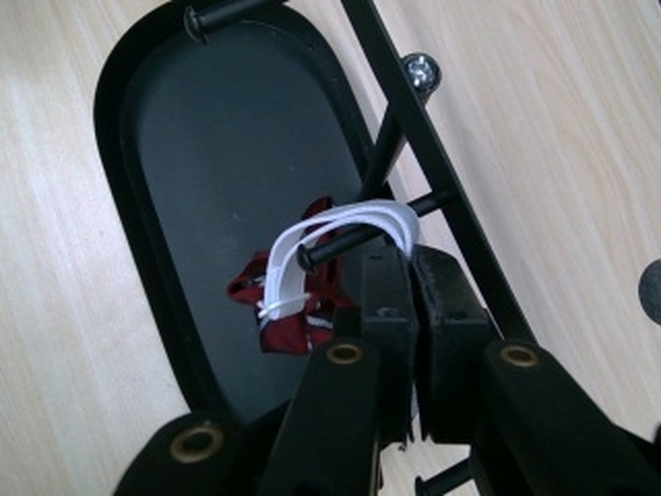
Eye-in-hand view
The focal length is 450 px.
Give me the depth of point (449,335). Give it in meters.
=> 0.073 meters
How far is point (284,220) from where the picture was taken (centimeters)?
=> 29.7 centimeters
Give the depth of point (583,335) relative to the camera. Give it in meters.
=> 0.296 meters
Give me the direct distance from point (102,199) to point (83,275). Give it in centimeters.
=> 5.0 centimeters
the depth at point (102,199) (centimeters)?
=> 29.9 centimeters
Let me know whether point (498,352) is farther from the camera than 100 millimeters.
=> No
